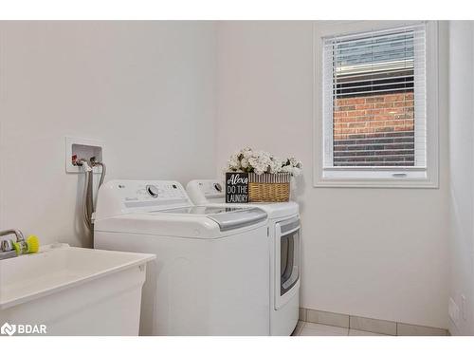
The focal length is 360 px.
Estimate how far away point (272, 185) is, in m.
2.27
